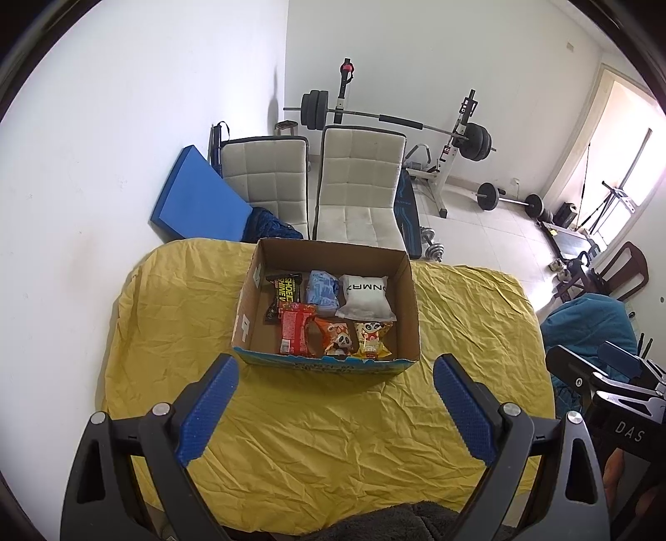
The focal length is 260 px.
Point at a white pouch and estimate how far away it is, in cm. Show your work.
Pixel: (364, 296)
Edges: (365, 321), (368, 277)
Apparent span = √((368 - 365)² + (321 - 277)²) = 44 px
Actual span ≈ 9.6 cm
Distance = focal length × actual span / apparent span = 260 × 9.6 / 44 = 56.7 cm
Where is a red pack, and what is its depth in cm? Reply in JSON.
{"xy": [294, 328], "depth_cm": 49.9}
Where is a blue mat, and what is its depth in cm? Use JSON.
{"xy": [196, 195], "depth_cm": 70.3}
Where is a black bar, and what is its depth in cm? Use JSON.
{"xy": [284, 293], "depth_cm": 55.2}
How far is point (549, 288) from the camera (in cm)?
167.4
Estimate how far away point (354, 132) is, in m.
0.983
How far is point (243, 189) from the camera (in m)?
0.999
